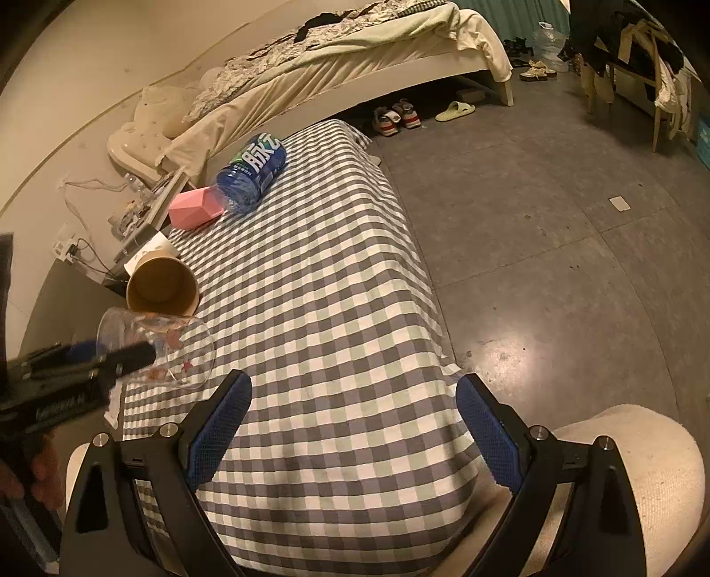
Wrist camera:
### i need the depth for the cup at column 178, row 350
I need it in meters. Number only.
0.186

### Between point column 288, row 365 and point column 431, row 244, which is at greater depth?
point column 431, row 244

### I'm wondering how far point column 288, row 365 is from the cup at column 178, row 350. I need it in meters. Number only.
0.095

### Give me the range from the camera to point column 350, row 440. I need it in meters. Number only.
0.148

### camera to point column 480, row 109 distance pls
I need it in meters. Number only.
1.152

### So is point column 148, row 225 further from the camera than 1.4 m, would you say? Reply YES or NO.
NO

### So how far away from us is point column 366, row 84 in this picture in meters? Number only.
1.017

